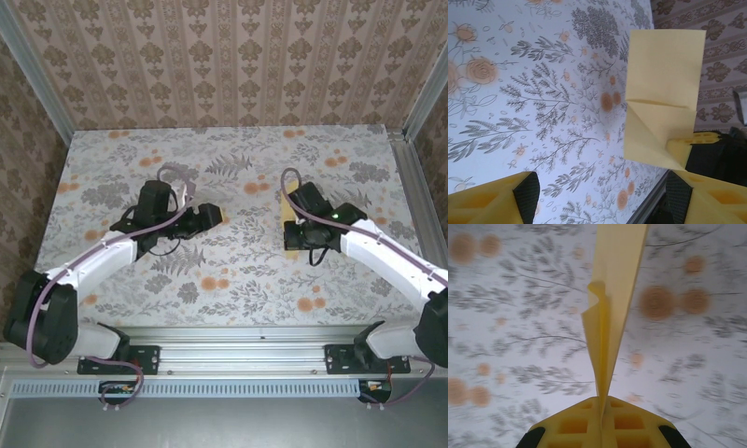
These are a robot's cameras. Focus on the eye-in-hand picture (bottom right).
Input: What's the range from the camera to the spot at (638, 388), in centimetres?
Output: 21 centimetres
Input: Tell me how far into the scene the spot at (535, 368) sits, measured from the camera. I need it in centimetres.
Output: 23 centimetres
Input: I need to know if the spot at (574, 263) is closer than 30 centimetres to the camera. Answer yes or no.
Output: yes
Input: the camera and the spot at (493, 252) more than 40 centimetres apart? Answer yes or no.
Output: no
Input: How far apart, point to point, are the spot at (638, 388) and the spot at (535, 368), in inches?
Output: 5 inches
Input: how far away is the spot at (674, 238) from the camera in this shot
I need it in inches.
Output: 8 inches
